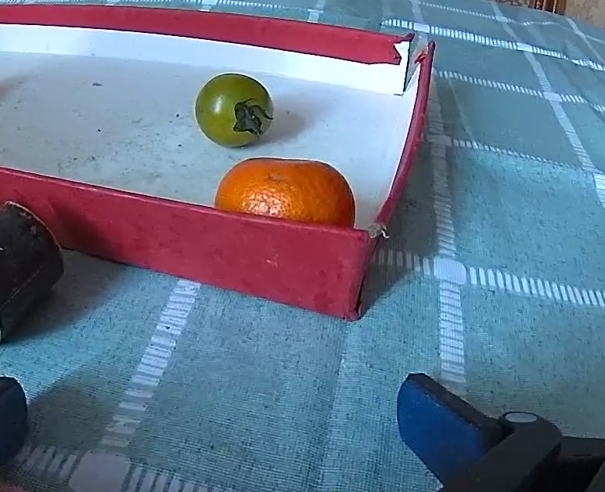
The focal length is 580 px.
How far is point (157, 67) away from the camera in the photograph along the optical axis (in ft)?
1.09

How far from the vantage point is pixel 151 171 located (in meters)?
0.24

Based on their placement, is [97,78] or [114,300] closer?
[114,300]

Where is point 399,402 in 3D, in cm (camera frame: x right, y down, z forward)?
(2.6, 4.0, 14.8)

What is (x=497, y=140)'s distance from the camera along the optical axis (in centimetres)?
30.3

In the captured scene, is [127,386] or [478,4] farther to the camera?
[478,4]

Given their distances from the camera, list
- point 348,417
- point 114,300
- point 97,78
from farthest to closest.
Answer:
1. point 97,78
2. point 114,300
3. point 348,417

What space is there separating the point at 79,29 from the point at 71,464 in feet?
0.99

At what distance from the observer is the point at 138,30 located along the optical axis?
337 millimetres

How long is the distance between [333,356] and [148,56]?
0.25 metres

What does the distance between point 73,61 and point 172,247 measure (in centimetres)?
22.3

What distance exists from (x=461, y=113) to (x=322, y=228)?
0.20 metres

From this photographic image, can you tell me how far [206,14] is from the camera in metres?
0.33

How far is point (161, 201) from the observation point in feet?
0.56

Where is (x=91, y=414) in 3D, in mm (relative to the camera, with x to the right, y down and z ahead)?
(-56, 46, 146)

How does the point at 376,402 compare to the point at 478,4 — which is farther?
the point at 478,4

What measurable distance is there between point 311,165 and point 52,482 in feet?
0.40

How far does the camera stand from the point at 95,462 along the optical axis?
134mm

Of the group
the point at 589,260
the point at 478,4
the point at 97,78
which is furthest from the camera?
the point at 478,4

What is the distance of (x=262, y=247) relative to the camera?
17.2 centimetres

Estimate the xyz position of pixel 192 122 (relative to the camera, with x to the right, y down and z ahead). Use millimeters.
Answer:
(-54, -61, 283)

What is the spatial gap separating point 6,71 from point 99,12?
7.1 cm

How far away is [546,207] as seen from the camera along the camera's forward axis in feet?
0.84
